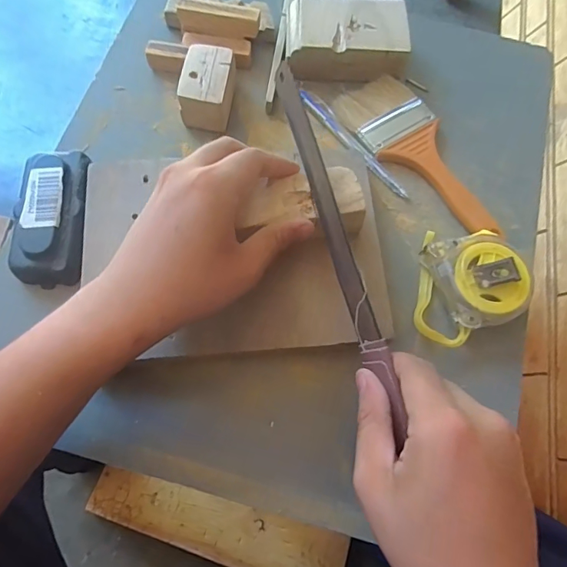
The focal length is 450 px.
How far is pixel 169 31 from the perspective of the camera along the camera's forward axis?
0.437m

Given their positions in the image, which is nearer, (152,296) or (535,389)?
(152,296)

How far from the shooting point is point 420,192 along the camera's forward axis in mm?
377

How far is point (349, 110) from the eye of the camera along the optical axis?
1.299 feet

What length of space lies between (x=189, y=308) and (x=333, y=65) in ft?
0.877

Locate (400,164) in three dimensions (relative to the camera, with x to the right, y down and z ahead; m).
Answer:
(0.100, -0.101, 0.386)

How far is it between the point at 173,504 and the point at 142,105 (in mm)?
587

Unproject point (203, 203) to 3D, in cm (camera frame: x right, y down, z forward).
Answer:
(-4.3, -4.3, 24.7)

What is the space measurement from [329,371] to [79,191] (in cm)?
23.3

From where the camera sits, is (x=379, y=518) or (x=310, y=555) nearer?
(x=379, y=518)

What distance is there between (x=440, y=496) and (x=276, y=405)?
0.455ft

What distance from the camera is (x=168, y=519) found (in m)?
0.685

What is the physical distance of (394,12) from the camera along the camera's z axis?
397 millimetres

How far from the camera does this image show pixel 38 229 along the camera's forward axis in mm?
326

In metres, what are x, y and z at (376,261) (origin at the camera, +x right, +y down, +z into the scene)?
(0.069, -0.016, 0.333)

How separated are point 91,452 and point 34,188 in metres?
0.195

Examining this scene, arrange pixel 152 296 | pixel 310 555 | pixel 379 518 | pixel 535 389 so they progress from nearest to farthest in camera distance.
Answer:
pixel 379 518
pixel 152 296
pixel 535 389
pixel 310 555

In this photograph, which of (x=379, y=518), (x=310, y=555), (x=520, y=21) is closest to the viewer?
(x=379, y=518)

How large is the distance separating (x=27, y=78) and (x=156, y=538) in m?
0.964

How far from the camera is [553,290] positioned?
570mm

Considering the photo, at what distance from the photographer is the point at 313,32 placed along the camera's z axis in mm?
384

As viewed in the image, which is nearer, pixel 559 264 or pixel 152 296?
pixel 152 296

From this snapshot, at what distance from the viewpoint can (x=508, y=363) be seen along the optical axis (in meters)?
0.324
